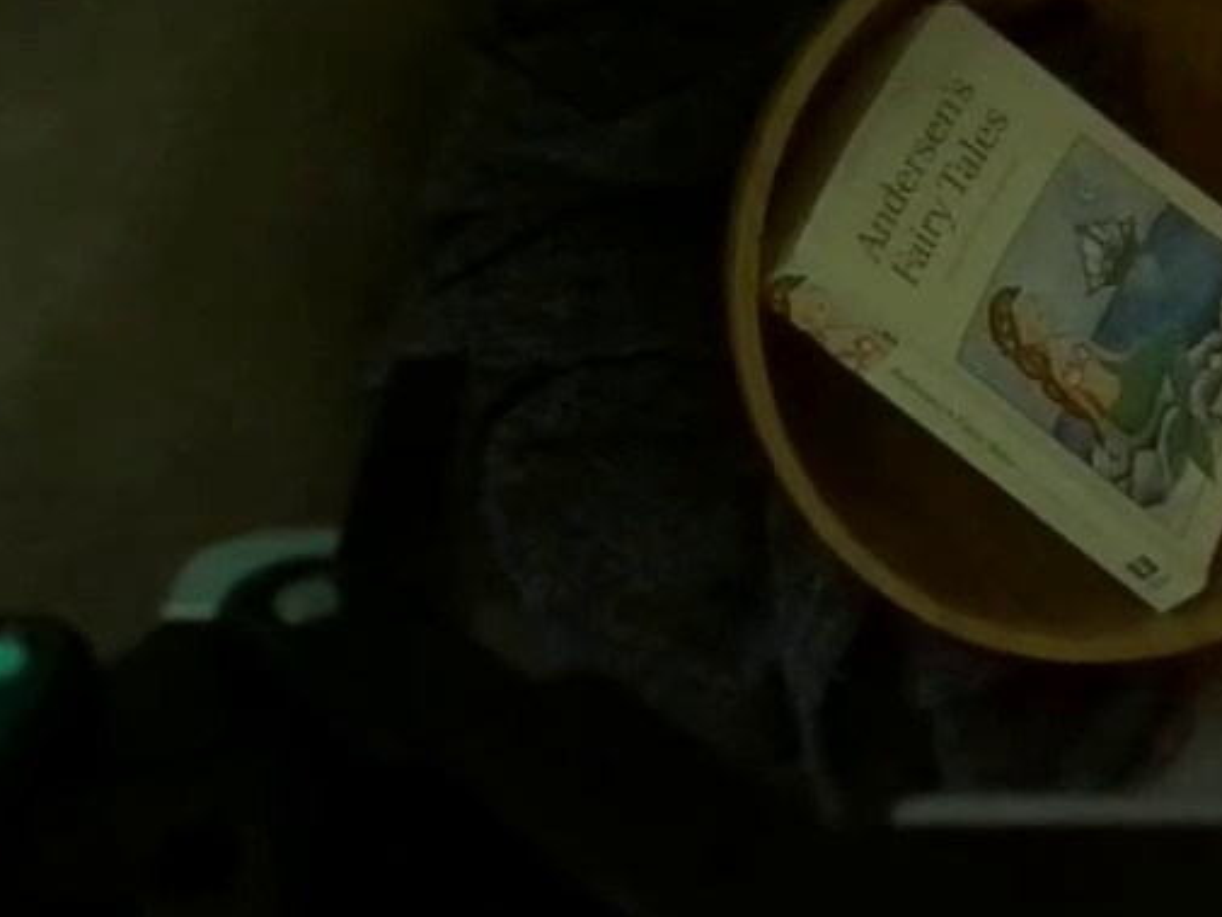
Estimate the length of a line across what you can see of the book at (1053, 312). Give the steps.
True size: about 13.2 cm
Edges: (949, 449), (1167, 165)
Apparent size = sqrt((1167 - 949)^2 + (449 - 165)^2) = 358 px
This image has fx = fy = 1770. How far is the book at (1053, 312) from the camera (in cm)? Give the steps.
Depth = focal length * true size / apparent size = 1770 * 13.2 / 358 = 65.3 cm
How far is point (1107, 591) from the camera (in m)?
0.663
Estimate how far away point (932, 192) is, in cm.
63.5
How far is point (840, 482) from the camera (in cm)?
64.5
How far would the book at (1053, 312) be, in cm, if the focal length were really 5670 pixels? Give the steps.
Depth = focal length * true size / apparent size = 5670 * 13.2 / 358 = 209.1 cm
